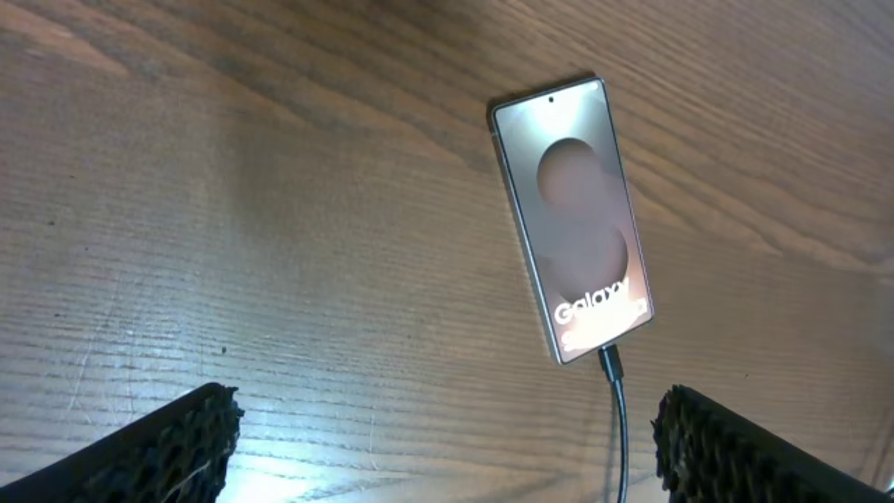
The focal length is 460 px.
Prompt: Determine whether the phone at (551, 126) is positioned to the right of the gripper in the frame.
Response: yes

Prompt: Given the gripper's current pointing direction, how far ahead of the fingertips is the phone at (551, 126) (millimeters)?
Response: 194

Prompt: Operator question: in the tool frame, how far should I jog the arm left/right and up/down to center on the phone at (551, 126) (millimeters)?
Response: 58 right / 22 up

